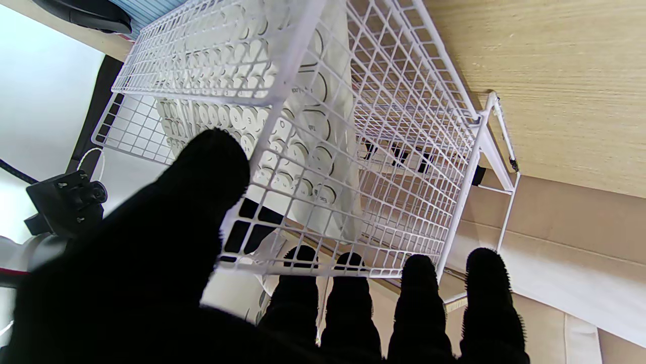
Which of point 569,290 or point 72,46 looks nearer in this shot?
point 569,290

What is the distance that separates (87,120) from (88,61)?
5.36 inches

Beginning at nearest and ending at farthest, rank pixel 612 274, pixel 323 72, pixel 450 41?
pixel 323 72
pixel 450 41
pixel 612 274

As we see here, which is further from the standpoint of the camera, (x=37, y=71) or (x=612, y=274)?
(x=37, y=71)

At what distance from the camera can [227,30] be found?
0.141 meters

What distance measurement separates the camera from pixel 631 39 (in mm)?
131

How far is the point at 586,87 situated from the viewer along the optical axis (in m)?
0.176

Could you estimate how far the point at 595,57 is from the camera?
0.150 meters

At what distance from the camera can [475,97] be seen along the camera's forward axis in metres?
0.235

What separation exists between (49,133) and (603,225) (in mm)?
1034

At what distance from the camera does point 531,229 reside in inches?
14.40

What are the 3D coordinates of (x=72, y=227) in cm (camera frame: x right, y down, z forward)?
(-17.9, 3.0, 18.9)

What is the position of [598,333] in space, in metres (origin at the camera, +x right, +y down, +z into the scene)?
(0.318, 0.176, 0.317)

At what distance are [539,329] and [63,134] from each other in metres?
0.994

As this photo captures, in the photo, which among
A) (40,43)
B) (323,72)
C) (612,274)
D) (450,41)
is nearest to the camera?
(323,72)

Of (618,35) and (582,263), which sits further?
(582,263)

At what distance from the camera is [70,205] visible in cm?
18.8

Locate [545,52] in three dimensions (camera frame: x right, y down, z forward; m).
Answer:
(0.128, -0.077, 0.161)

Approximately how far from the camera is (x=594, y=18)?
129 mm

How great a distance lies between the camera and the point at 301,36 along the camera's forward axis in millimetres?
95

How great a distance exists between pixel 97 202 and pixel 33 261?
52mm

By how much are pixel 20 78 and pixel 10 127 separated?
0.358 feet
